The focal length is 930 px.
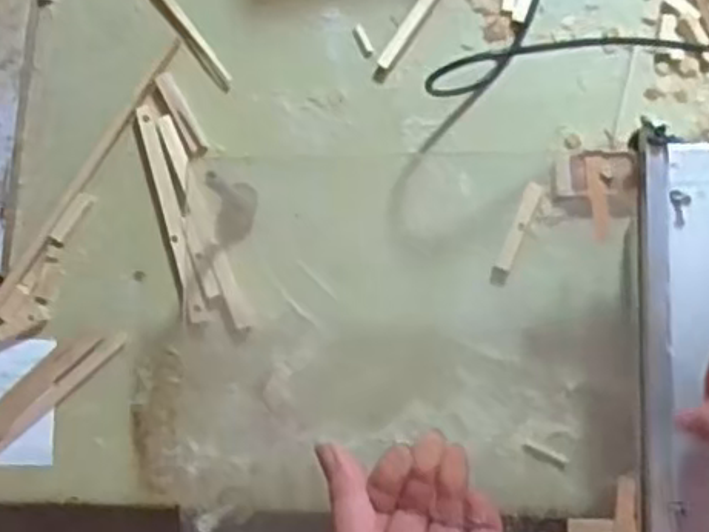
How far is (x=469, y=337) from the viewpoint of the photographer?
0.63 metres

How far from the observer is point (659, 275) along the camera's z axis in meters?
0.52

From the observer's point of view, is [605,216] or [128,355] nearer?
[605,216]

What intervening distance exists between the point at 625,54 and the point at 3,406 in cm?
49.9

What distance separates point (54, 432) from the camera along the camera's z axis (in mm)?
654

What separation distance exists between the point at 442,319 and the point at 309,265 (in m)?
0.10

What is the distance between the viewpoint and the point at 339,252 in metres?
0.64

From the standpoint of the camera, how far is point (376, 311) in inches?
24.98

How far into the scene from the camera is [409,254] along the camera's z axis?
2.075ft

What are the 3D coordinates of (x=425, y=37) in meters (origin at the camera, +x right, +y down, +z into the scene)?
(0.048, -0.157, 0.653)

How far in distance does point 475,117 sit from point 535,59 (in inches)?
2.22

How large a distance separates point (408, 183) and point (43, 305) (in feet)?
0.91

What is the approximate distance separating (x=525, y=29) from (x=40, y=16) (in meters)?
0.35

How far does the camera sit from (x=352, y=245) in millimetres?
635

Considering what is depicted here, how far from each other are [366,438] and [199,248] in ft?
0.58

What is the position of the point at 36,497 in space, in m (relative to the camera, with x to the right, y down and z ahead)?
(-0.232, 0.168, 0.654)

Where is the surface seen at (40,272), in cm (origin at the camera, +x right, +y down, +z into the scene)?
(-22.9, 0.5, 66.5)

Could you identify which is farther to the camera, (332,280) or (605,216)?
(332,280)

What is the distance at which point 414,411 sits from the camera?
62.4 cm

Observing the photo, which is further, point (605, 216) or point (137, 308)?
point (137, 308)

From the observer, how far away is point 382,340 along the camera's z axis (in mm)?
632
